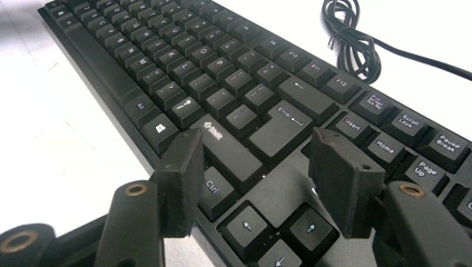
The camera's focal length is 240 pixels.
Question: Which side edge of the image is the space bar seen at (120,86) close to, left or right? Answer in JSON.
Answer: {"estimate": "left"}

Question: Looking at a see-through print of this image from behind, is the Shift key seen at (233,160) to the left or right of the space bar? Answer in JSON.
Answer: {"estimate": "left"}

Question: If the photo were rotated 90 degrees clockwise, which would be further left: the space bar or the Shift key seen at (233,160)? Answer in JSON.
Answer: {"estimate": "the Shift key"}

